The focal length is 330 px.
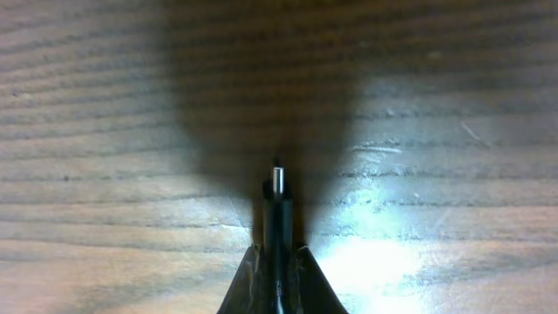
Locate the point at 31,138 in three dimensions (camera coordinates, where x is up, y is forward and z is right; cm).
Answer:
(0.5, 8.3, -6.5)

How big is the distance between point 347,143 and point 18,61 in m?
0.077

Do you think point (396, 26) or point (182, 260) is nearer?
point (396, 26)

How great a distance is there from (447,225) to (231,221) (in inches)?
2.25

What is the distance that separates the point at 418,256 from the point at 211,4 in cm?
8.3

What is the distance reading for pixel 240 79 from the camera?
0.229ft

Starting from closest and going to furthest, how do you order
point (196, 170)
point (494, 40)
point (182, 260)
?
1. point (494, 40)
2. point (196, 170)
3. point (182, 260)

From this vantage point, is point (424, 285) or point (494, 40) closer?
point (494, 40)

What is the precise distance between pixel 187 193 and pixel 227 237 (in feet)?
0.061

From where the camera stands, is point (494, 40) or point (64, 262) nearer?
point (494, 40)

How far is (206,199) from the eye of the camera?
9.0 cm

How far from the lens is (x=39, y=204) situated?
0.318 ft

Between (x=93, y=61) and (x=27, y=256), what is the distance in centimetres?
8.4

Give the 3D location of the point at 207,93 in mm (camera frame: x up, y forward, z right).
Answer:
(14, 72, -16)

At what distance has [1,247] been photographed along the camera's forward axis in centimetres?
11.0

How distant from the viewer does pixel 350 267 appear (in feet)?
0.325

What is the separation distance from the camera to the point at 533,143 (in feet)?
0.237

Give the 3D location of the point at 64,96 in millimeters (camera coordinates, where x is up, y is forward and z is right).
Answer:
(14, 76, -51)

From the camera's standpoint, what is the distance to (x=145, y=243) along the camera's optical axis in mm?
102

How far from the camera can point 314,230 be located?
0.302 ft

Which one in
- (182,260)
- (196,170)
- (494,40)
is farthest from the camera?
(182,260)

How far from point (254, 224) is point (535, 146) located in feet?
0.224

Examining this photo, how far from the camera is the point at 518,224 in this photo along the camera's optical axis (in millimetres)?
84
